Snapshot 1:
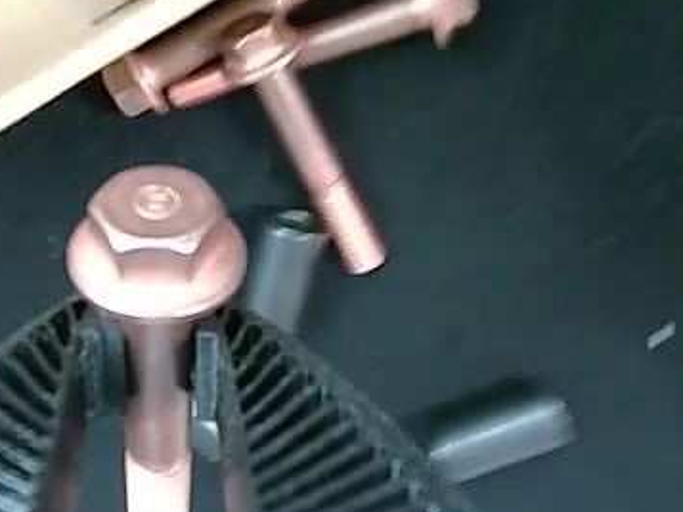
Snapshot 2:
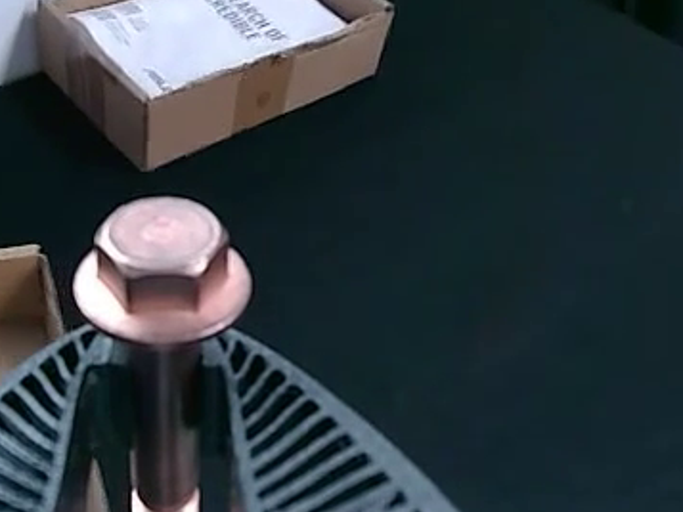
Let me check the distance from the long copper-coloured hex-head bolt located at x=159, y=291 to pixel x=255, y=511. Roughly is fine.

3cm.

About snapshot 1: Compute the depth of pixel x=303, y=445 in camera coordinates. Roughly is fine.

10cm.

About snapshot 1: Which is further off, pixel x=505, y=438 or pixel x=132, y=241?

Pixel x=505, y=438.

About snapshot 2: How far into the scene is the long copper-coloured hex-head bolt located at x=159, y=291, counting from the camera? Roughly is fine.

11cm.

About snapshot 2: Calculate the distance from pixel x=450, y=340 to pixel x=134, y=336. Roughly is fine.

34cm.

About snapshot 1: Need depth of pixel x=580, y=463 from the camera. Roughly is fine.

25cm.

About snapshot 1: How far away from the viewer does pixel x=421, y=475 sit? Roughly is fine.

10cm.

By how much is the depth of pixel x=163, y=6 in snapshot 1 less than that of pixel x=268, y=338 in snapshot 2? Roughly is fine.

24cm.

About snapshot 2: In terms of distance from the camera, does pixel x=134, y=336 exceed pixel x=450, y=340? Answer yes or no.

No.

